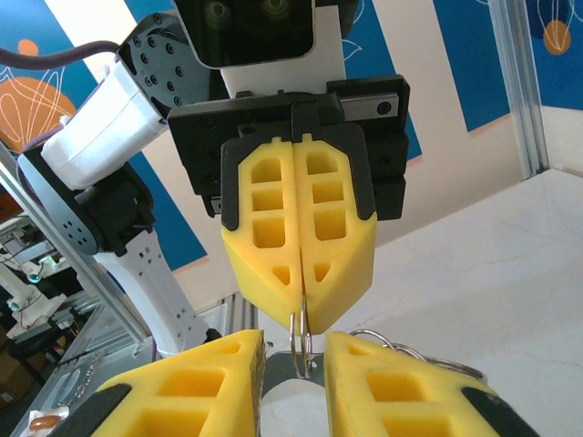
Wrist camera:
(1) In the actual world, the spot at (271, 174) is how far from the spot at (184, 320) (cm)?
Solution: Approximately 43.3 cm.
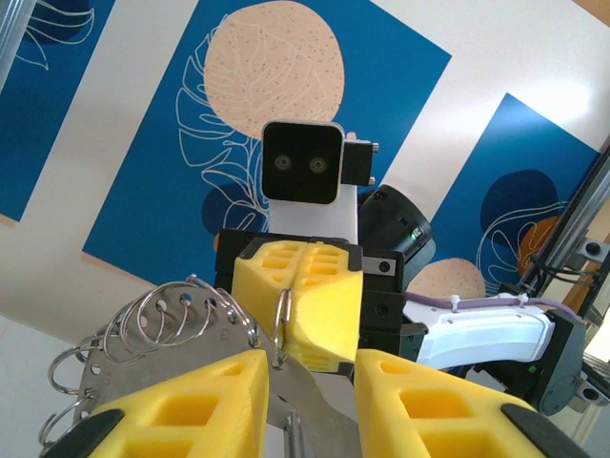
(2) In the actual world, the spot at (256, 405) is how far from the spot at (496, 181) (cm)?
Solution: Approximately 74.2 cm.
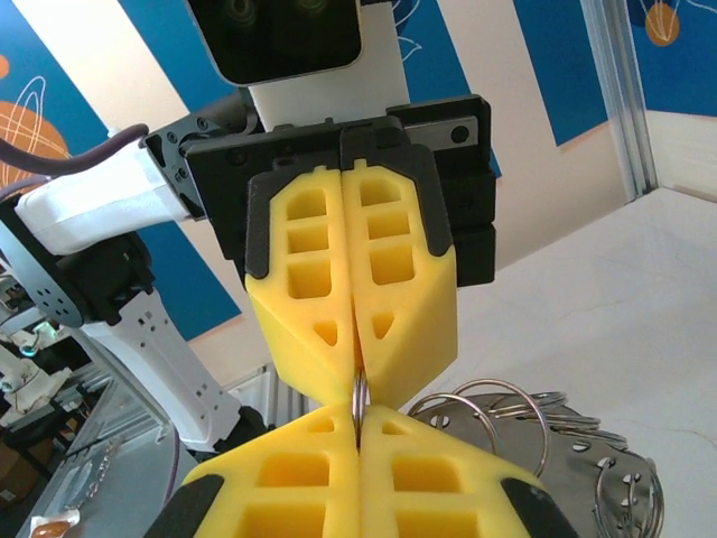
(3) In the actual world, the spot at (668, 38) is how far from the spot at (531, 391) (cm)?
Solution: Approximately 53.6 cm.
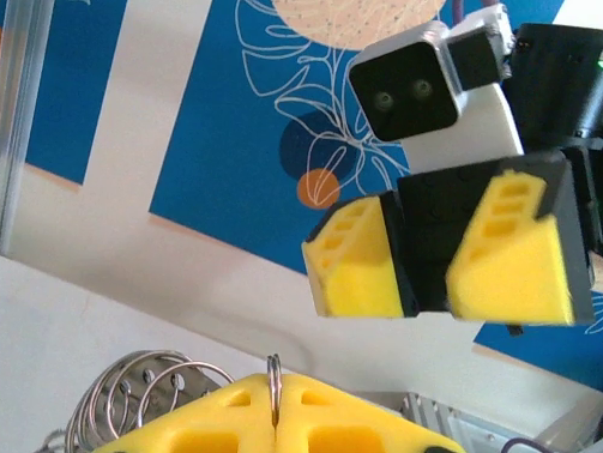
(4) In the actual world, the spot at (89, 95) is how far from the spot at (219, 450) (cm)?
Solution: Approximately 69.7 cm.
